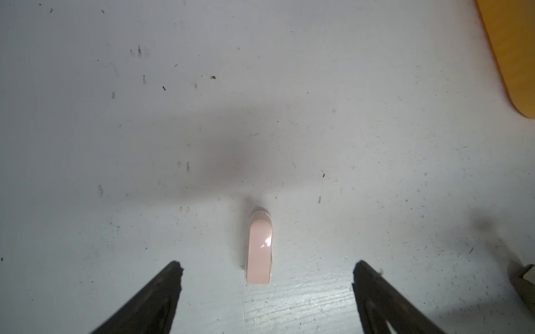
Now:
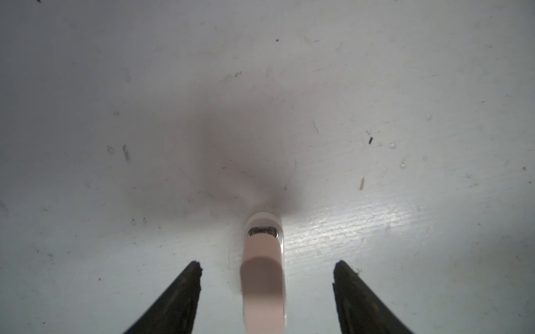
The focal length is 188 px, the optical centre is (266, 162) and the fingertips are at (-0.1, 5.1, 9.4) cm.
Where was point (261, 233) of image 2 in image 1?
[262, 219]
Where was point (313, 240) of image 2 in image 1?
[291, 233]
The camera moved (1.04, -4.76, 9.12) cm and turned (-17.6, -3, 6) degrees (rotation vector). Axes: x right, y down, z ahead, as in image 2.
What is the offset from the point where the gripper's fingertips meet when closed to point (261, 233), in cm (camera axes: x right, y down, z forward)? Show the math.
Same point in image 1: (262, 219)
Lens distortion: small
With the camera's turn undone = (262, 219) rotated by (17.6, 3, -6) degrees = (275, 159)
Parallax in y = 159 − 233 = -74 px
Pixels from centre = 159 − 162 = -3 px
Depth = (focal length × move down − pixels from centre × move ahead) ÷ parallax = (188 × (-4.76) − (-3) × 9.12) ÷ (-74) = (-894.88 − (-27.36)) ÷ (-74) = -867.52 ÷ (-74) = 11.7 cm
Right of the camera ≈ -0.3 cm
Down from the camera ≈ 4.1 cm
Offset = (right, down, depth) − fingertips = (-0.3, 4.1, 11.7) − (-0.1, 5.1, 9.4) = (-0.2, -1.0, 2.3) cm
Between the fingers? no
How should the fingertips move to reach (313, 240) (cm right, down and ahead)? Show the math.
Same point in image 1: (291, 233)
Lens distortion: small
With the camera's turn undone = (291, 233) rotated by (17.6, 3, -6) degrees = (303, 169)
Parallax in y = 169 − 240 = -71 px
Pixels from centre = 169 − 162 = 7 px
Depth = (focal length × move down − pixels from centre × move ahead) ÷ parallax = (188 × (-4.76) − 7 × 9.12) ÷ (-71) = (-894.88 − 63.84) ÷ (-71) = -958.72 ÷ (-71) = 13.5 cm
Right of the camera ≈ 3.4 cm
Down from the camera ≈ 5.2 cm
Offset = (right, down, depth) − fingertips = (3.4, 5.2, 13.5) − (-0.1, 5.1, 9.4) = (3.5, 0.1, 4.1) cm
Between the fingers? no
